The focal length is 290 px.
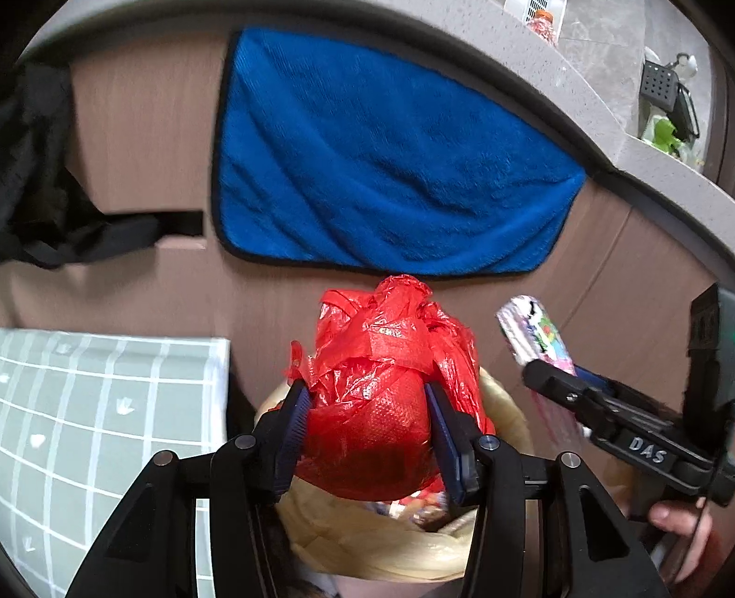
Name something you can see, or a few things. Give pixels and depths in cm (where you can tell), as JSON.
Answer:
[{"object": "blue microfibre towel", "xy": [381, 157], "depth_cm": 17.9}, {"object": "black cloth", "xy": [34, 182]}, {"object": "crumpled red plastic bag", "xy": [381, 383], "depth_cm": 9.8}, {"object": "grey grid-patterned mat", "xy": [85, 416]}, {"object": "grey speckled countertop", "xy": [460, 36]}, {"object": "pale yellow bag", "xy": [376, 548], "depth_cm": 13.3}]

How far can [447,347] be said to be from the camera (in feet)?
0.403

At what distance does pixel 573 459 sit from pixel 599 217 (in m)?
0.354

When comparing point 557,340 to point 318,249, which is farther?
point 318,249

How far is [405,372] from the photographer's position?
4.05 inches

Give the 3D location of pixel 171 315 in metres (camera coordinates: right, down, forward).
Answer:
(-0.172, 0.013, 0.211)

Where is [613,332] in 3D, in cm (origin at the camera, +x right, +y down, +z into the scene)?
(30.2, 3.8, 25.5)

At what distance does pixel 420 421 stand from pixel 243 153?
17.1 cm

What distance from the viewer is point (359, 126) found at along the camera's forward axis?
0.527ft

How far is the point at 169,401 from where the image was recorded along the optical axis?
6.84 inches

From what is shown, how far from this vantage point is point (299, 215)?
18.8 cm

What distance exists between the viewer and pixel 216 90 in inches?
4.88

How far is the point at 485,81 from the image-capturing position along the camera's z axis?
6.28 inches

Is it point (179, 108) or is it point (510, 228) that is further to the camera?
point (510, 228)

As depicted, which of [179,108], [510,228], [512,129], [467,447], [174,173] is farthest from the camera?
[510,228]

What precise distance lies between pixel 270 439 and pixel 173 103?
0.194 m

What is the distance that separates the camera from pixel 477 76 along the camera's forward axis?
0.512ft

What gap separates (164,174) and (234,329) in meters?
0.149
